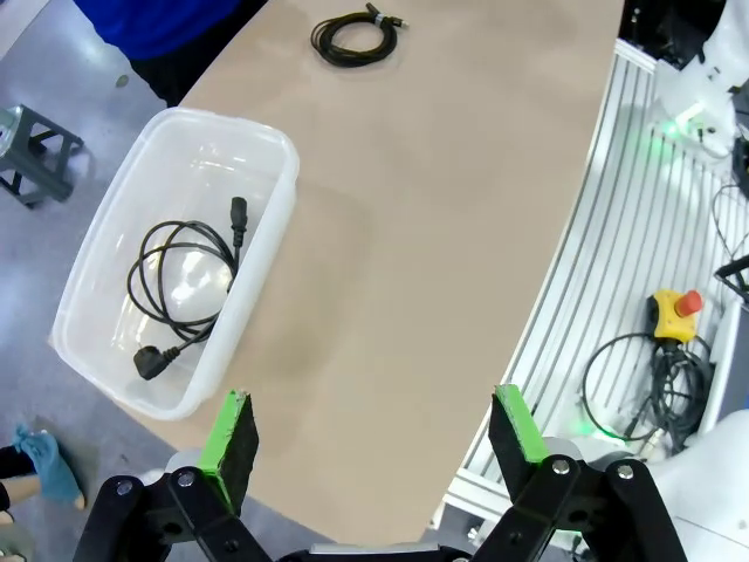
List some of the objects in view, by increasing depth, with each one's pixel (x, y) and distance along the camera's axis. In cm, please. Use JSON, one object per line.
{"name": "black power cord", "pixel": [149, 361], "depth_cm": 45.0}
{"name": "coiled black cable", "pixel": [197, 330], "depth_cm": 48.4}
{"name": "clear plastic bin", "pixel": [185, 164], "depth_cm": 52.6}
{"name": "black power cord", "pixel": [322, 35], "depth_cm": 58.4}
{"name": "black power cord", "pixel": [677, 399], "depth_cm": 60.7}

